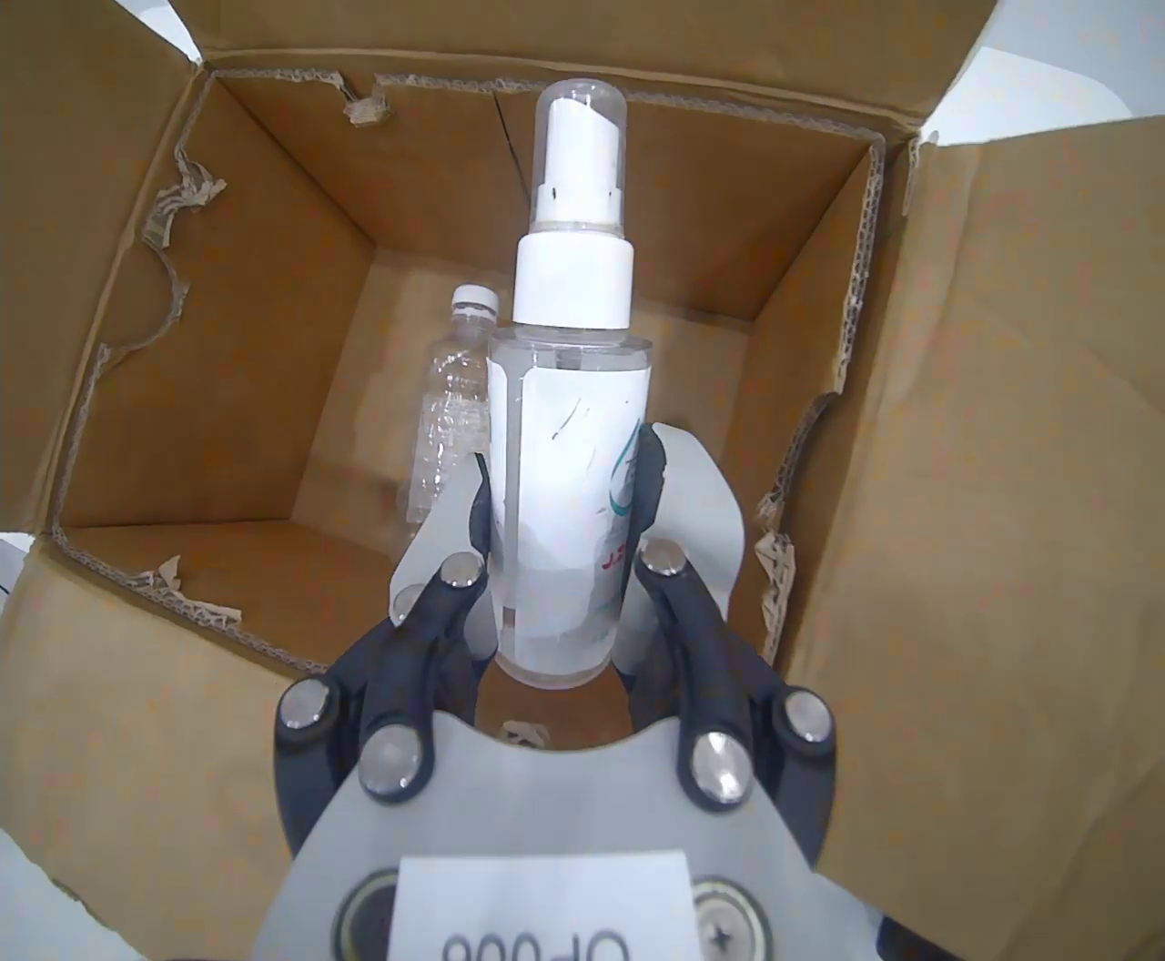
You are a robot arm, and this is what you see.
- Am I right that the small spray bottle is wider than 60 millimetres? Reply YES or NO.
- NO
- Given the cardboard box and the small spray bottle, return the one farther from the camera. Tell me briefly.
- the cardboard box
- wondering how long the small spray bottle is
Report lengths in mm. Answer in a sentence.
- That's around 139 millimetres.
